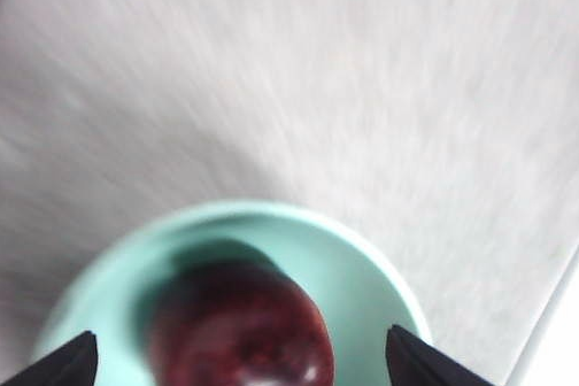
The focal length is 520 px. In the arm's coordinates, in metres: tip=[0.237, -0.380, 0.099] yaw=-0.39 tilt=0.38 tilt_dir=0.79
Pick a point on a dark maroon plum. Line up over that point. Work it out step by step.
Dark maroon plum: pixel (241, 352)
Where the gripper would land: (233, 319)
Offset right in the image ≈ 0.002 m
Offset up in the image ≈ -0.009 m
Image right, in the arm's axes = (cos(yaw), sin(yaw)) = (cos(-0.39), sin(-0.39)) = (0.925, -0.380)
Image up, in the arm's axes = (-sin(yaw), cos(yaw)) = (0.380, 0.925)
Move = offset right × image right + offset up × image up = 0.002 × (0.925, -0.380) + (-0.009) × (0.380, 0.925) = (-0.002, -0.009) m
New position = tip + move = (0.237, -0.380) + (-0.002, -0.009) = (0.235, -0.389) m
Length of the move = √((-0.002)² + (-0.009)²) = 0.009 m
Lined up before the move (within 0.02 m)? 0.009 < 0.02, so yes
